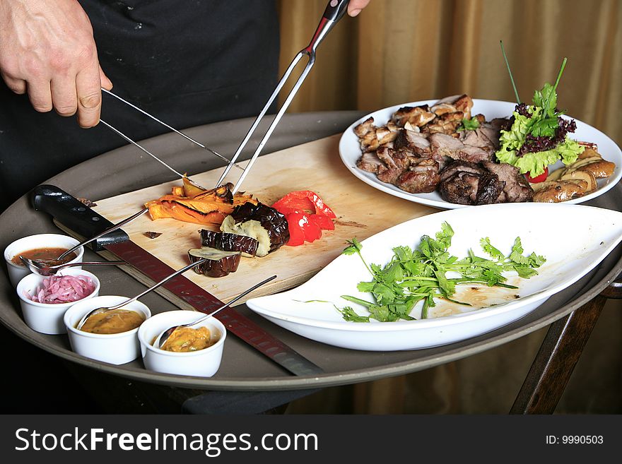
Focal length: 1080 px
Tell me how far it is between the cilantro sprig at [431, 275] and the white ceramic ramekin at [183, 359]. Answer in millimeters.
Roughly 301 millimeters
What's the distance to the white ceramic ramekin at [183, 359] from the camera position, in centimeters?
Roughly 98.6 centimeters
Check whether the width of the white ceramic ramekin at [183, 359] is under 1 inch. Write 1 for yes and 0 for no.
0
